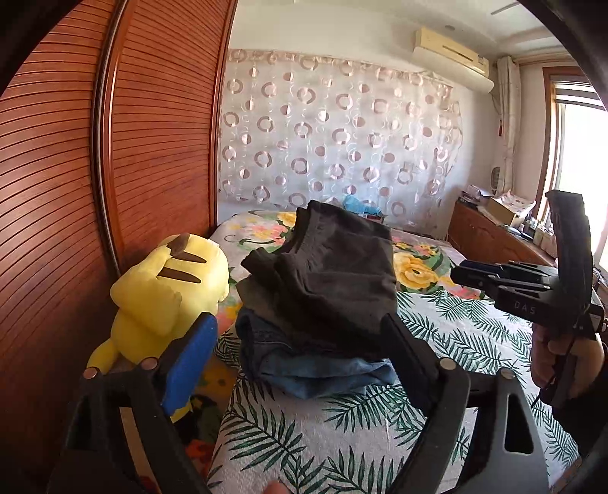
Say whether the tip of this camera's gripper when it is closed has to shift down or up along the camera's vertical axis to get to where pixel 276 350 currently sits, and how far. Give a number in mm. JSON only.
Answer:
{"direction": "down", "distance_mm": 41}

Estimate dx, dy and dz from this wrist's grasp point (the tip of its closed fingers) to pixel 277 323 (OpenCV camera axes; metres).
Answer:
(-0.016, 0.020, 0.057)

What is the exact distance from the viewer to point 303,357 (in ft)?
0.59

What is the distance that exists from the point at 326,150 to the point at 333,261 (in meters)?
1.80

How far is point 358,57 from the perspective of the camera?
138.1 centimetres

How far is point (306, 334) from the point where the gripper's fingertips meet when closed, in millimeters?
61

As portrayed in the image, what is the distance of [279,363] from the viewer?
0.17 meters

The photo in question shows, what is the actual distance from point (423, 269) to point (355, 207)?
3.377 ft

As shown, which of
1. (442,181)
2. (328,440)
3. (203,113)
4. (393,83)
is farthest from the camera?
(442,181)

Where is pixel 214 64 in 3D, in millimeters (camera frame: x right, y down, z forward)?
(-362, -838, 729)

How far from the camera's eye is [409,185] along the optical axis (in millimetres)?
1870

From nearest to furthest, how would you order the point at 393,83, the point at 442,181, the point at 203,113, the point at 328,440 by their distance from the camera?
the point at 328,440 < the point at 203,113 < the point at 393,83 < the point at 442,181

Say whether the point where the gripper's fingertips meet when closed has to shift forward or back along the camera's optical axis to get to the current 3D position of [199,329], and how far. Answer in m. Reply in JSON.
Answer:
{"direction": "back", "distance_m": 0.039}

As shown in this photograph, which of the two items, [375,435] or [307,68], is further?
[307,68]

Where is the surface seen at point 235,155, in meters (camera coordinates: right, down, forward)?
(-0.544, -0.876, 1.870)

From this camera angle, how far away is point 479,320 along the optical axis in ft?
1.12

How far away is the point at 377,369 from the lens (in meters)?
0.19

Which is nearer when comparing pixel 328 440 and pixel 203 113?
pixel 328 440

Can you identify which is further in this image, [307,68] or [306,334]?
[307,68]

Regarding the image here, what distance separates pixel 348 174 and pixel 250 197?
2.901 feet

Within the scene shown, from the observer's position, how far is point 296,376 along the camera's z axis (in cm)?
17.9

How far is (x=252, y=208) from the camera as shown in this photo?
2.09 metres

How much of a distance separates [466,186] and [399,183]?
2.492ft

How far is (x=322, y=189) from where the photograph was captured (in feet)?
6.45

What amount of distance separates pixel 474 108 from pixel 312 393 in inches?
101.06

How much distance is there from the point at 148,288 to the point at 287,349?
331 mm

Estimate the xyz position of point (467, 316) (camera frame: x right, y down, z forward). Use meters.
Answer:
(0.322, 0.114, 0.354)
